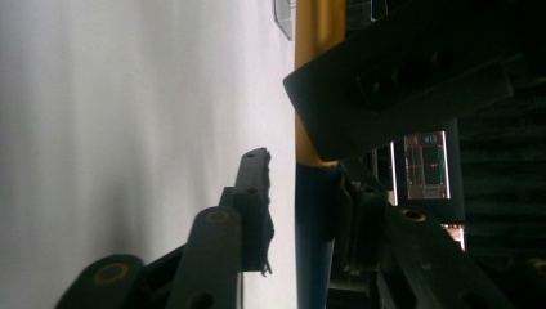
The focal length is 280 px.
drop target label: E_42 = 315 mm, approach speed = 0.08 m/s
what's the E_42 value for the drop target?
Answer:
E_42 is 315 mm.
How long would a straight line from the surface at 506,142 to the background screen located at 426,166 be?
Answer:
67.4 cm
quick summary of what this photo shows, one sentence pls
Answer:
A black gripper is around a two-tone rod, part yellow-gold and part dark blue, beside a plain whitish surface, with a lit screen in the dark background.
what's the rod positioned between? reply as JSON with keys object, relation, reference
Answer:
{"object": "rod", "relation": "between", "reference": "black gripper jaws"}
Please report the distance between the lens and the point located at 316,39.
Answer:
7.1 cm
